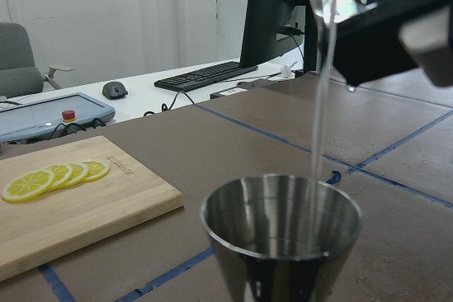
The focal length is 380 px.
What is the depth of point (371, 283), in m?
0.35
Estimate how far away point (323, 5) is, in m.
0.11
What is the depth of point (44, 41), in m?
2.35
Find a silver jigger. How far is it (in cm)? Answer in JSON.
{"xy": [280, 268], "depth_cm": 15.2}
